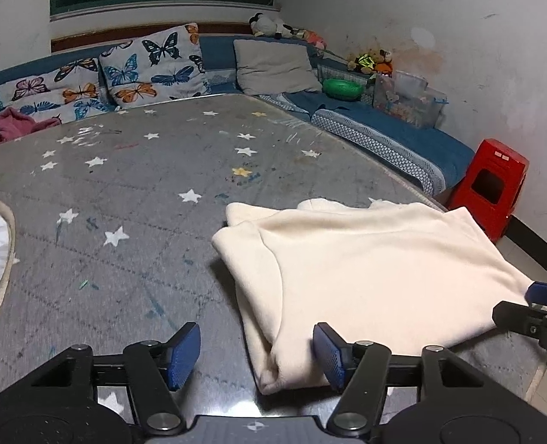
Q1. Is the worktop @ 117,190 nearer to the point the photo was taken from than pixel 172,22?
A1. Yes.

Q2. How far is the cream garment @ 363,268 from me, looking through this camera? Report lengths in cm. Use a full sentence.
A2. The range from the camera to the cream garment @ 363,268 is 22.0 cm.

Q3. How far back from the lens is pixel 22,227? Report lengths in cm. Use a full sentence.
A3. Pixel 22,227 lies at roughly 24.2 cm from the camera.

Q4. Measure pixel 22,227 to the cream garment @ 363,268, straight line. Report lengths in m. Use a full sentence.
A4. The cream garment @ 363,268 lies at a distance from pixel 22,227 of about 0.312 m.

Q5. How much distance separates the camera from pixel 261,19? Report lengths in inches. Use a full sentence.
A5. Pixel 261,19 is at a depth of 79.2 in.

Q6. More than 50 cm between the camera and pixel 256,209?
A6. No.

